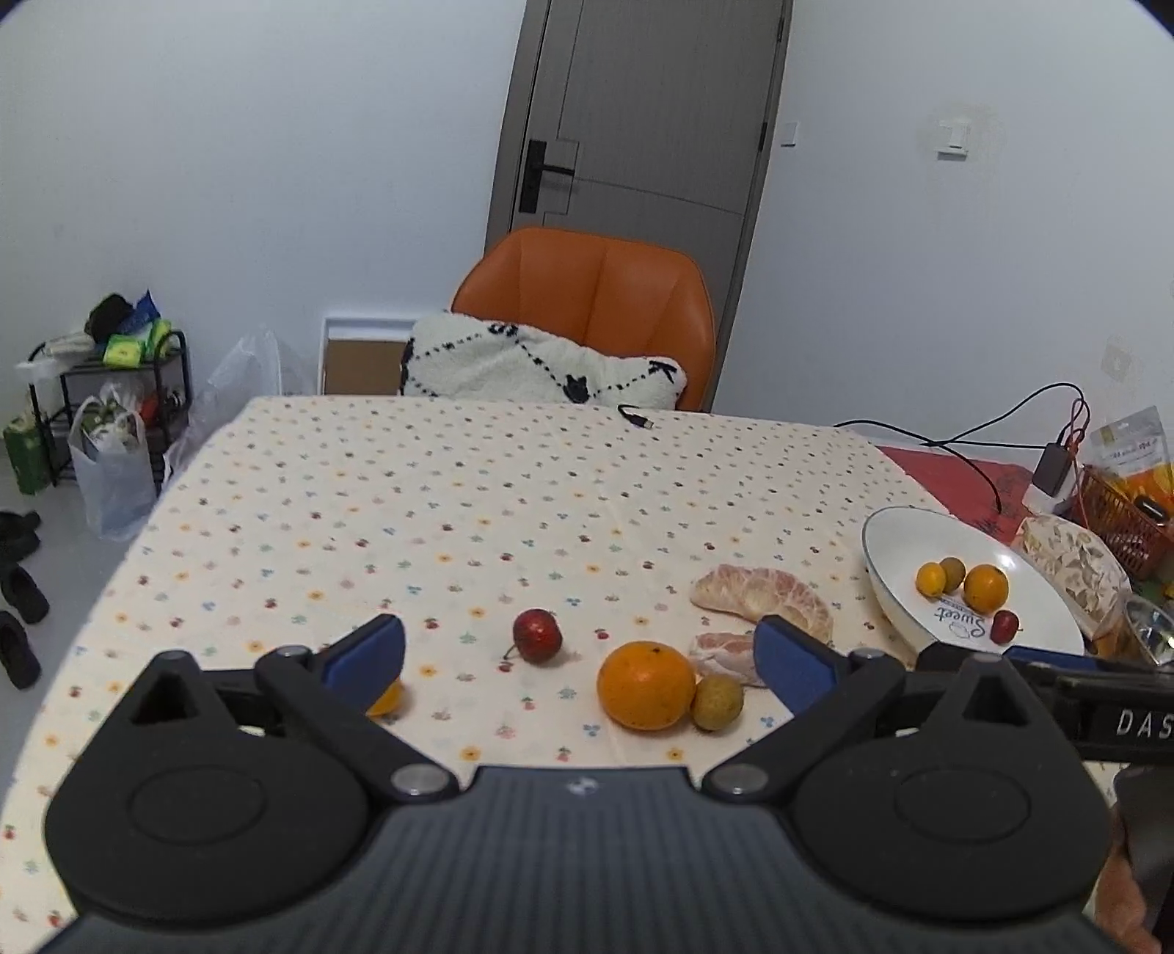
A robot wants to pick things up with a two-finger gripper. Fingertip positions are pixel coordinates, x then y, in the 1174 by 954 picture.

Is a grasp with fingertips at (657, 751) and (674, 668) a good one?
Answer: Yes

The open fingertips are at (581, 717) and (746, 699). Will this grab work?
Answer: Yes

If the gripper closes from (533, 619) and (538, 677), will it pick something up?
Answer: Yes

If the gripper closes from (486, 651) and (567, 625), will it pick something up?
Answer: Yes

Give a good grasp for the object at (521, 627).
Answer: [[482, 663], [577, 625]]

